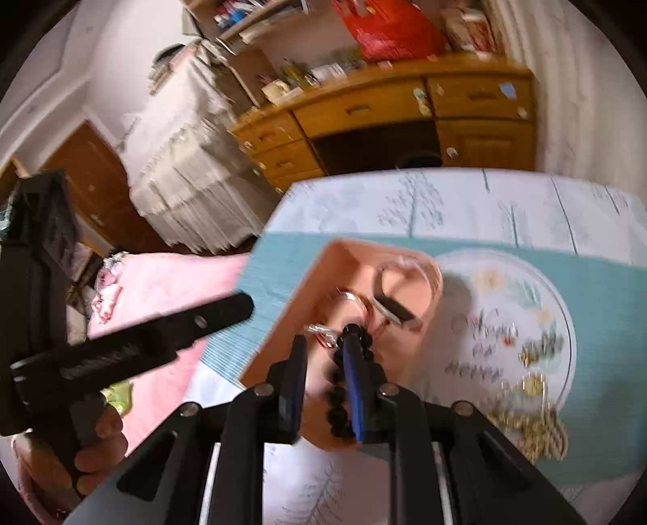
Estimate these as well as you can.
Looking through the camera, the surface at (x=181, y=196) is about 129.5 cm away.
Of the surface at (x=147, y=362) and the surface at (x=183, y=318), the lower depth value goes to the surface at (x=147, y=362).
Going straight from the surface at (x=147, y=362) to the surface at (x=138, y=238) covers 330.0 cm.
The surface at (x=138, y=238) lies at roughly 241.6 cm from the camera.
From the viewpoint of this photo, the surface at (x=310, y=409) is 19.7 cm away.
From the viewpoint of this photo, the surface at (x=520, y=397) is 13.6 cm away.
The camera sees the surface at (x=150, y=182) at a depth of 134.1 cm.
